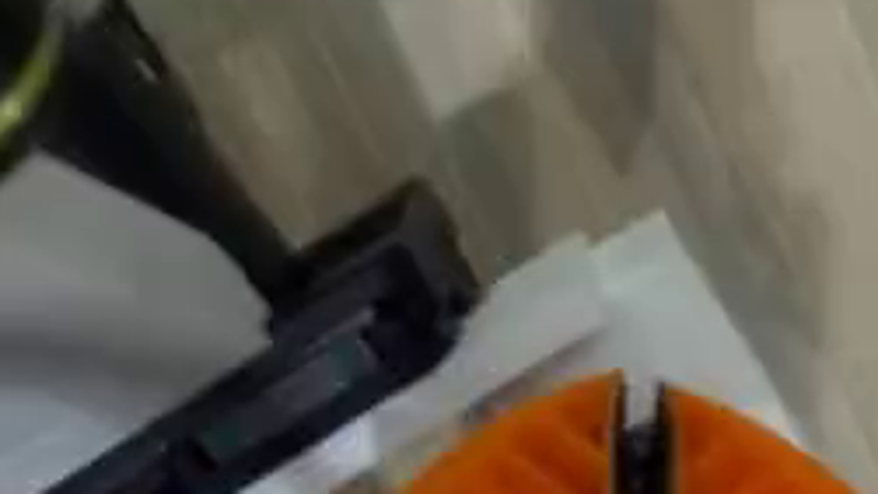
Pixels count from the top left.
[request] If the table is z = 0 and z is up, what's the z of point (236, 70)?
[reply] It's 0 millimetres up.
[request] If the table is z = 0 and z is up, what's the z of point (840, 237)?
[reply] Its height is 0 millimetres.
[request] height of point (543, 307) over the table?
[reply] Its height is 195 millimetres.
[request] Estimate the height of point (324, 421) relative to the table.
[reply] It's 203 millimetres up.
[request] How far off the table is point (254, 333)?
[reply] It's 204 millimetres up.
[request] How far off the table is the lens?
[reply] The camera is at 379 millimetres.
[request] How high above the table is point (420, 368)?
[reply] Its height is 201 millimetres.
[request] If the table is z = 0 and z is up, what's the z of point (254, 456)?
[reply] It's 204 millimetres up.
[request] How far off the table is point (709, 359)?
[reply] Its height is 189 millimetres.
